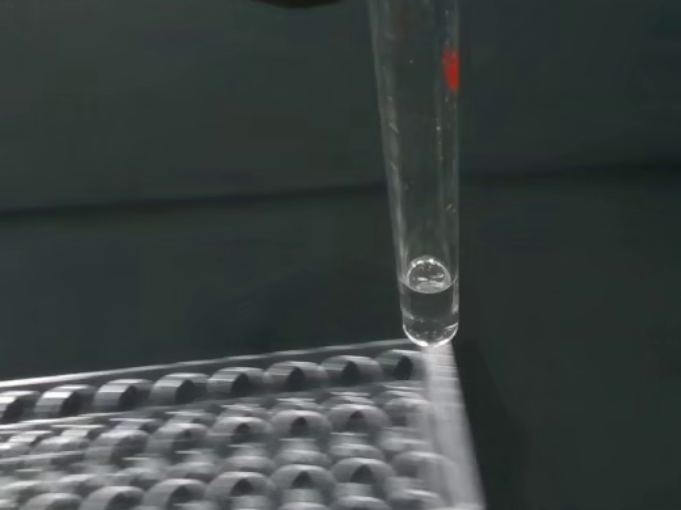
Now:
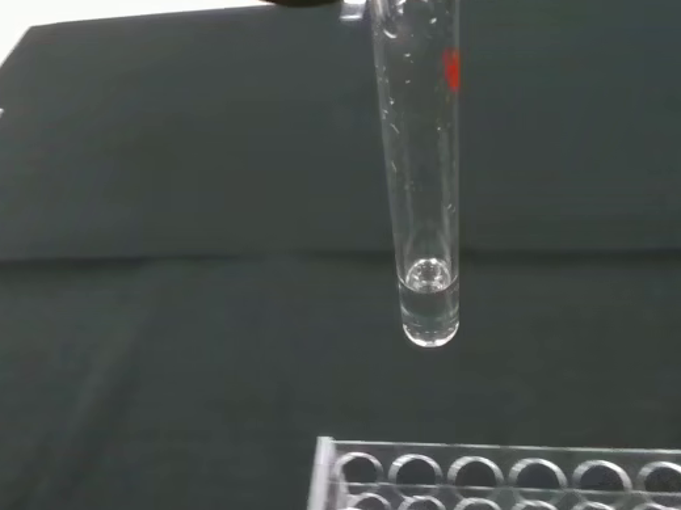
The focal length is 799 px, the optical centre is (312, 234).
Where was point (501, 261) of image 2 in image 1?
[108, 217]
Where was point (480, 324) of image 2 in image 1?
[80, 278]
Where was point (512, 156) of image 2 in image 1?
[131, 118]
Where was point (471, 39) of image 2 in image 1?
[106, 7]
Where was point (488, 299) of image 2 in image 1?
[91, 254]
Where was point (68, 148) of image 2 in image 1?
out of view
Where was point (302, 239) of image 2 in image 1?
out of view
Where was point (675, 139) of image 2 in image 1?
[274, 99]
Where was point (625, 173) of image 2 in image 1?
[228, 131]
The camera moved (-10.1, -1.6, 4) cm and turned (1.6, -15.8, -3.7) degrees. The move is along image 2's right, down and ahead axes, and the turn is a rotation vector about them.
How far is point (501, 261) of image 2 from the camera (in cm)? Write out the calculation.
Same point in image 1: (108, 217)
Lens distortion: small
With the camera's turn undone = (108, 217) rotated by (-1.6, 15.8, 3.7) degrees = (333, 234)
Parallax in x = 333 − 501 = -168 px
Pixels from centre = 333 − 312 = 21 px
Depth = (focal length × move right − pixels from centre × move ahead) ÷ parallax = (799 × (-10.1) − 21 × 4) ÷ (-168) = (-8069.9 − 84) ÷ (-168) = -8153.9 ÷ (-168) = 48.5 cm
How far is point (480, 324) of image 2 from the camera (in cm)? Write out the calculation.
Same point in image 1: (80, 278)
Lens distortion: small
With the camera's turn undone = (80, 278) rotated by (-1.6, 15.8, 3.7) degrees = (303, 291)
Parallax in x = 303 − 480 = -177 px
Pixels from centre = 303 − 312 = -9 px
Depth = (focal length × move right − pixels from centre × move ahead) ÷ parallax = (799 × (-10.1) − (-9) × 4) ÷ (-177) = (-8069.9 − (-36)) ÷ (-177) = -8033.9 ÷ (-177) = 45.4 cm
